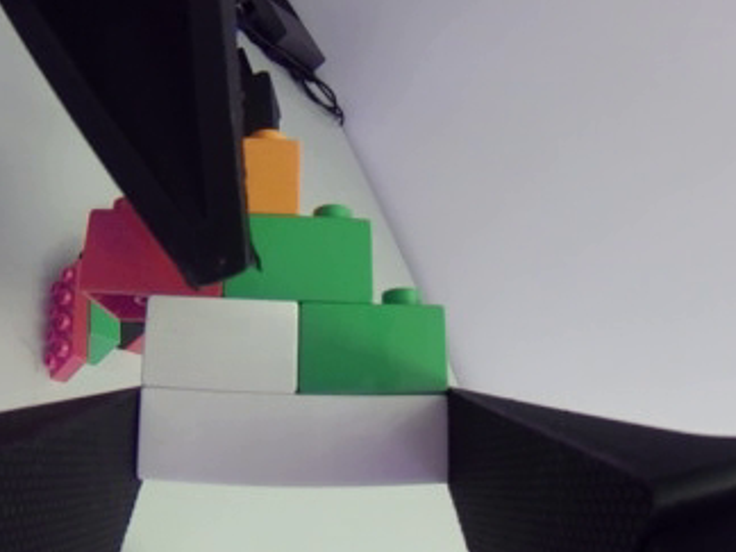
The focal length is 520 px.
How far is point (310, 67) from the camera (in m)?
0.916
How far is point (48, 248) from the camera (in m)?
0.300
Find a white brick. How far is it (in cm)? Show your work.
Position in the image: (287, 387)
Endpoints: (145, 341), (295, 348)
Span in pixels = √((295 - 145)² + (348 - 341)²) = 150 px
Physical span ≈ 3.4 cm
Distance from the camera = focal length · physical span / span in pixels = 520 · 3.4 / 150 = 11.8 cm
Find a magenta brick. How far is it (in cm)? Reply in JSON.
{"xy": [64, 328], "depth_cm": 25.2}
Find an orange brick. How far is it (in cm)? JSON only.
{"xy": [269, 171], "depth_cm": 12.2}
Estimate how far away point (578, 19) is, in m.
0.650
